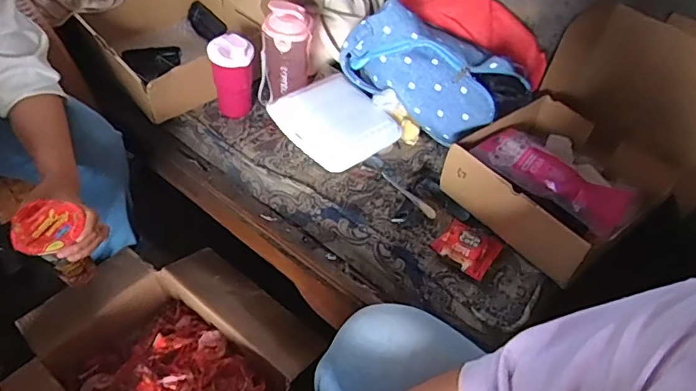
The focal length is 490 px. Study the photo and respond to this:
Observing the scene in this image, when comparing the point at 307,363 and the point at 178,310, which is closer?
the point at 307,363

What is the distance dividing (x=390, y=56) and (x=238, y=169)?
0.320 m

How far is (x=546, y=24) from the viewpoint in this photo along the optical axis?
0.914m

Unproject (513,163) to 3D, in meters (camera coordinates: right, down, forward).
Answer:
(0.260, -0.050, 0.761)

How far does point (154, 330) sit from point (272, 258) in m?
0.278

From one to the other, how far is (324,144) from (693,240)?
0.705 metres

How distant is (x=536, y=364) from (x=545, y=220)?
0.311 meters

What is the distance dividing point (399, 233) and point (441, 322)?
0.210 metres

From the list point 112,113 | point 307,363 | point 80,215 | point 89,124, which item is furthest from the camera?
point 112,113

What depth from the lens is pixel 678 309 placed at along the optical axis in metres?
0.280

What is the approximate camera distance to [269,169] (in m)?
0.814

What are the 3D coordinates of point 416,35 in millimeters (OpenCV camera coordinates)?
(110, -257, 782)

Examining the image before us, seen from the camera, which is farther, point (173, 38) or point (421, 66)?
point (173, 38)

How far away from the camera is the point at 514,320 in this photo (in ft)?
2.157

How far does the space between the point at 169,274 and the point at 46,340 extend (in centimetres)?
21.9

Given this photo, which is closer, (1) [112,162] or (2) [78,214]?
(2) [78,214]

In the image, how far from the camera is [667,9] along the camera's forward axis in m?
0.855

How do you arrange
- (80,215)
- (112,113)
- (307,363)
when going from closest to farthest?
(80,215) → (307,363) → (112,113)

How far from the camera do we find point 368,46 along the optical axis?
2.633 feet

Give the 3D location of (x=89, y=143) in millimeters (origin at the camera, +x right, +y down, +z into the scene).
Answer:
(-391, -79, 735)

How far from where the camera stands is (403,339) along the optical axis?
19.73 inches

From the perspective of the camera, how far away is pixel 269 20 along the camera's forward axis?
78.8cm

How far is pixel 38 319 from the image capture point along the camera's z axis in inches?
32.87
